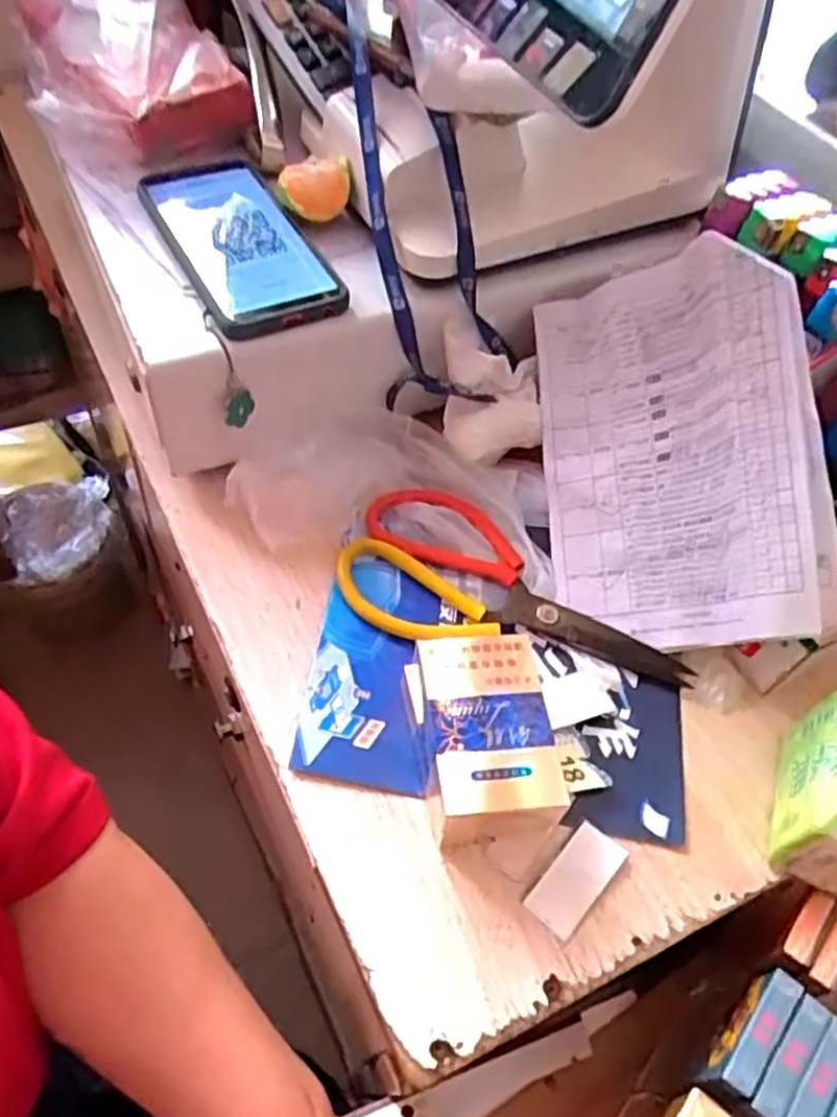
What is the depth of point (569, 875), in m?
0.35
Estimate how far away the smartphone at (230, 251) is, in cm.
43.6
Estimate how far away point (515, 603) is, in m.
0.42
